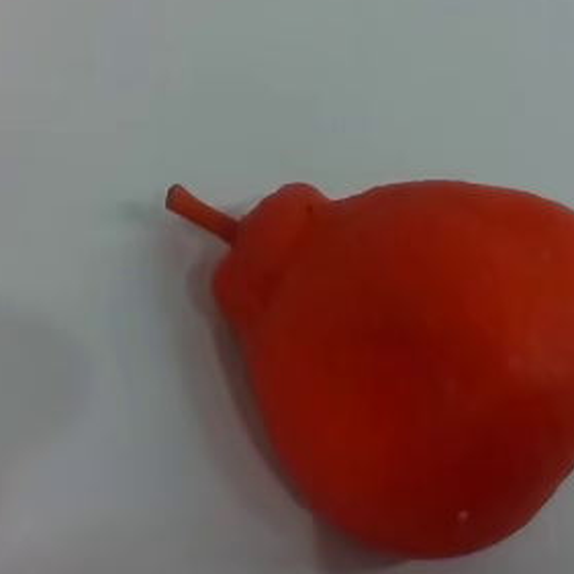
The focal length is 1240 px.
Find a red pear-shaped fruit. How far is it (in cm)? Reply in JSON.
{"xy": [427, 362], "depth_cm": 23.5}
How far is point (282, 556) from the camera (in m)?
0.261
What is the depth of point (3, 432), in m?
0.250
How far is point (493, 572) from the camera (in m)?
0.278
